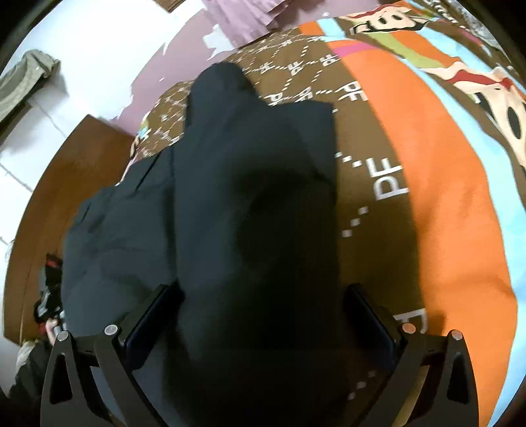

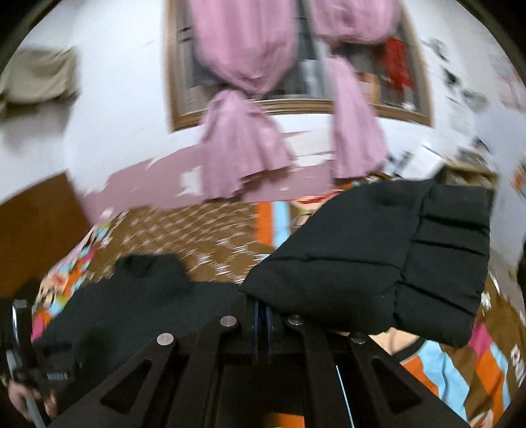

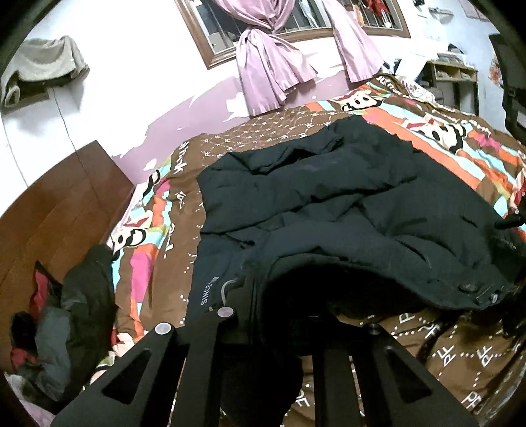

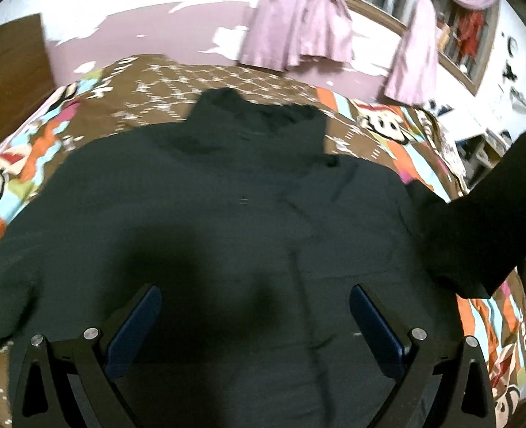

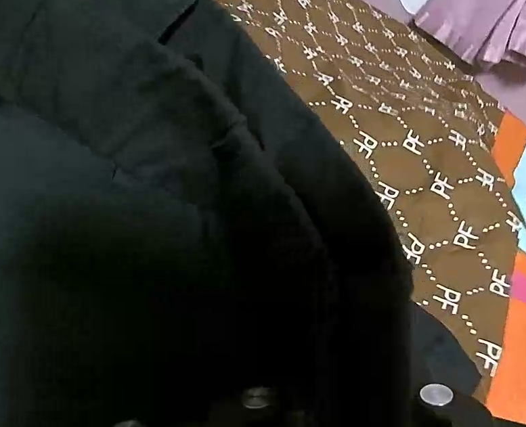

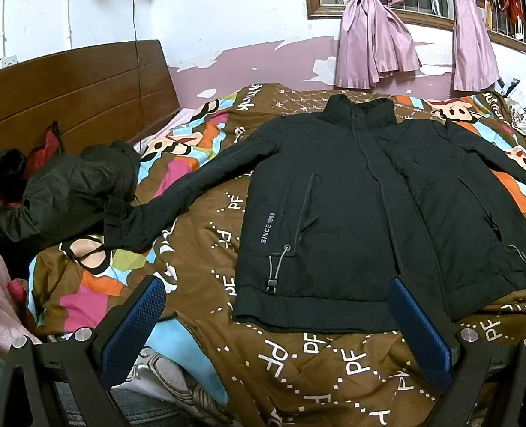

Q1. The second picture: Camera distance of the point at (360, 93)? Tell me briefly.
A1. Close to 833 millimeters.

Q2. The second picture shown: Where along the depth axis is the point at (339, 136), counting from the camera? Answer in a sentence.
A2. I'd say 952 millimeters.

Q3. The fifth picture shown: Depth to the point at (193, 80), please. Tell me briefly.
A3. Somewhere near 112 millimeters.

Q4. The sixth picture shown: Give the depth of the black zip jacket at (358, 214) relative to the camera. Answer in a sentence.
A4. I'd say 341 millimeters.

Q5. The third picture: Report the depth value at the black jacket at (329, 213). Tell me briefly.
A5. 322 millimeters from the camera.

